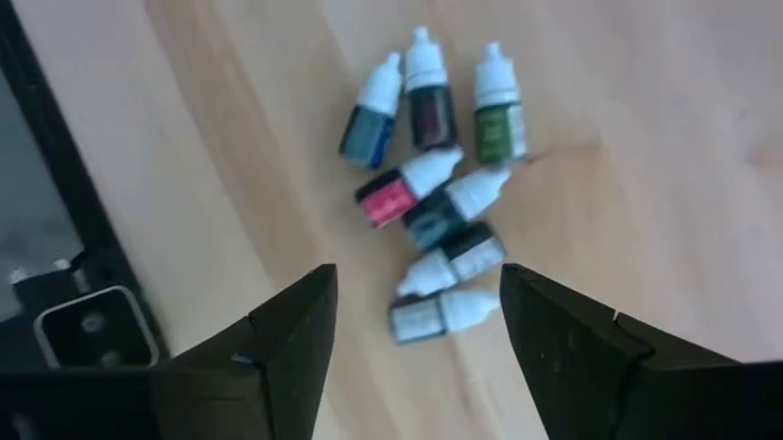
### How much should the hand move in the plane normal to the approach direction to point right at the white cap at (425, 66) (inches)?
right 0.1 in, up 2.2 in

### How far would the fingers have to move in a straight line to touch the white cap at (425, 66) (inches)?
3.7 in

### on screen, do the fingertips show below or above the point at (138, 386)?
above

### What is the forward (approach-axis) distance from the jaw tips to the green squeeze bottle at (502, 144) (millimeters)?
61 mm

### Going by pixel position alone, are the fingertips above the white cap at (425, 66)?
no

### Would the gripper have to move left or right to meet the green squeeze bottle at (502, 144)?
right

